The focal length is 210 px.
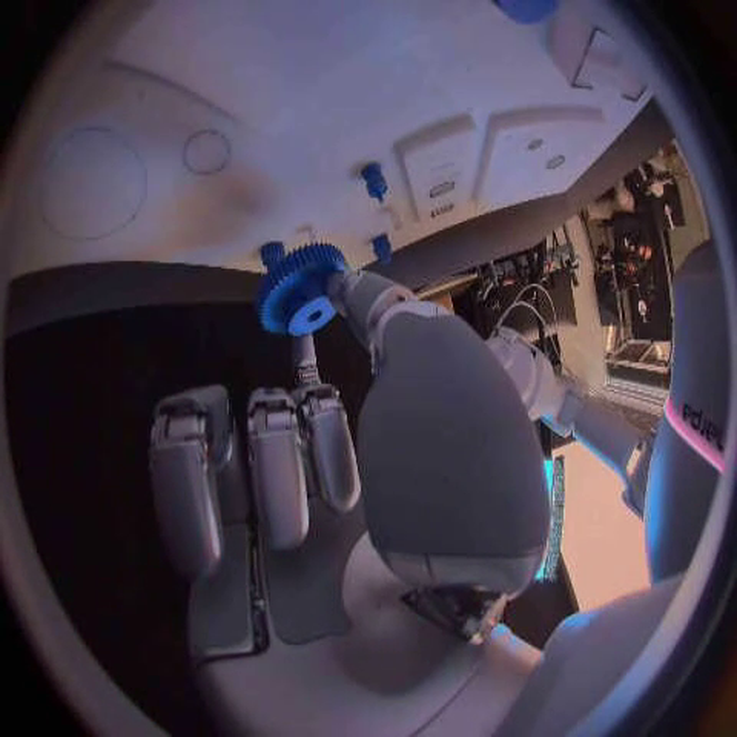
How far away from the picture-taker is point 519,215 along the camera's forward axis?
232mm

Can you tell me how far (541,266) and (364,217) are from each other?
0.692 meters

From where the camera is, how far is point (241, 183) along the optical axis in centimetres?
8.7

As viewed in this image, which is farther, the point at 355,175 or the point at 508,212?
the point at 508,212

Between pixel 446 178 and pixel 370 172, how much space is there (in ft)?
0.216

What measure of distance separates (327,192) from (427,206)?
0.098 metres

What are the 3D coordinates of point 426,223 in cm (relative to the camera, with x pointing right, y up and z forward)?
(7.4, 13.5, 21.2)

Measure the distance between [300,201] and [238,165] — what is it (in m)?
0.054

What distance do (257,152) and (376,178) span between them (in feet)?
0.244

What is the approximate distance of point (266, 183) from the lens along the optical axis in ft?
0.314

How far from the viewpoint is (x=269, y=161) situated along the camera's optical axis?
0.271 ft

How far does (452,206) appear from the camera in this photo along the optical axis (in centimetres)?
17.6

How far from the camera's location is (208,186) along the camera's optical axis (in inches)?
2.98

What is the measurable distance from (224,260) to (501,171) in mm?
247

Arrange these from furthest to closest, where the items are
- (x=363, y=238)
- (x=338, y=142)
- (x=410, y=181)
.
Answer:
(x=363, y=238), (x=410, y=181), (x=338, y=142)

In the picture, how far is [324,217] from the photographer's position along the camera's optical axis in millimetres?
152

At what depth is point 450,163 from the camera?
0.113 m

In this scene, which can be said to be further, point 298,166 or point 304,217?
point 304,217

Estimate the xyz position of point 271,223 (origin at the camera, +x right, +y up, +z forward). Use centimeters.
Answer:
(-6.9, 8.7, 13.3)

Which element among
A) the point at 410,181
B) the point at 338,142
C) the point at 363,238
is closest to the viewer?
the point at 338,142

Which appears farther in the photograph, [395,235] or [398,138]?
[395,235]

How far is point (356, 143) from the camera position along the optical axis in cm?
9.1

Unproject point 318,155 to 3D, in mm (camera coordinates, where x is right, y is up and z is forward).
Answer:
(-25, 96, 92)
